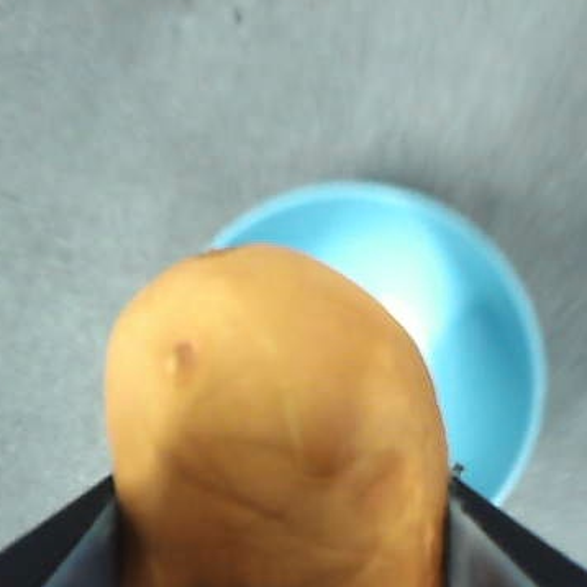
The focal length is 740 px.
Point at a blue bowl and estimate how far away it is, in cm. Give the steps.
Position in the image: (474, 328)
Edges: (293, 190), (540, 417)
Span in pixels = √((540 - 293)² + (417 - 190)²) = 335 px
True span ≈ 10.2 cm
Depth = focal length × true span / span in pixels = 740 × 10.2 / 335 = 22.5 cm
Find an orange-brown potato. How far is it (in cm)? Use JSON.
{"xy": [279, 486], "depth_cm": 9.9}
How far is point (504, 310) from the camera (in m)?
0.23
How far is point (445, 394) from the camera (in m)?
0.27
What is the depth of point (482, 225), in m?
0.27
